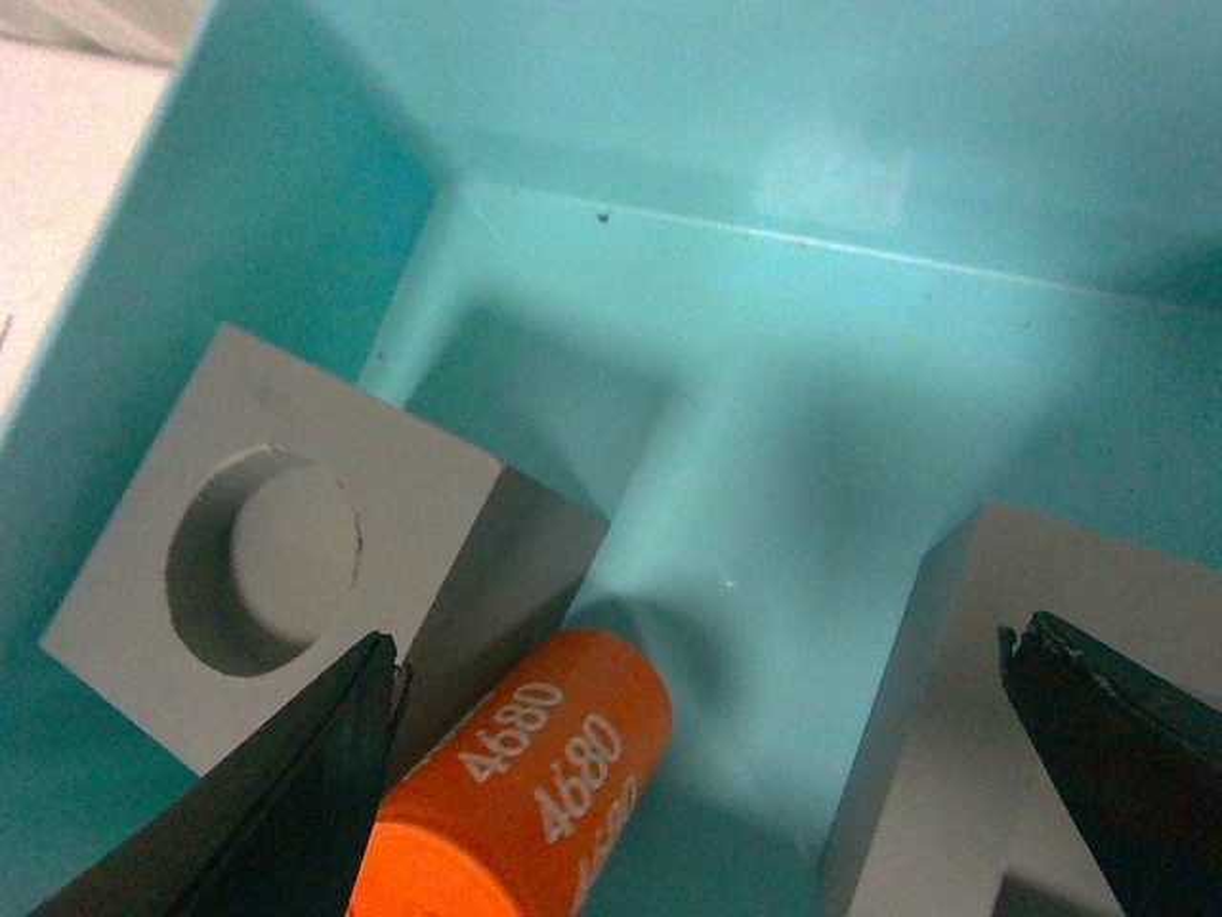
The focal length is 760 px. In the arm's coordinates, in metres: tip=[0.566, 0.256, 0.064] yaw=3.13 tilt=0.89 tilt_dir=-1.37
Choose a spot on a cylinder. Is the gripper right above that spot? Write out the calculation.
Cylinder: at (503, 826)
Spot straight below the gripper: (751, 690)
Gap right in the picture ≈ -0.043 m
Gap up in the picture ≈ -0.029 m
Picture right, in the arm's axes = (cos(yaw), sin(yaw)) = (cos(3.13), sin(3.13)) = (-1.000, 0.012)
Picture up, in the arm's axes = (-sin(yaw), cos(yaw)) = (-0.012, -1.000)
Move = gap right × picture right + gap up × picture up = -0.043 × (-1.000, 0.012) + (-0.029) × (-0.012, -1.000) = (0.043, 0.028) m
New position = tip + move = (0.566, 0.256) + (0.043, 0.028) = (0.609, 0.284) m
Distance to move = √(0.043² + 0.028²) = 0.051 m
Lined up (within 0.02 m)? 0.051 ≥ 0.02, so no
